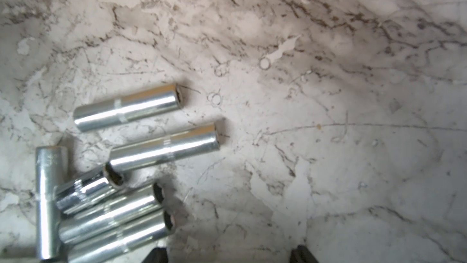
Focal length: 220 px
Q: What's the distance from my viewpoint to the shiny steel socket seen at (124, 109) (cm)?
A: It's 9.9 cm away.
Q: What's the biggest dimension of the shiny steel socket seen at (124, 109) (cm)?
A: About 5.2 cm, I think.
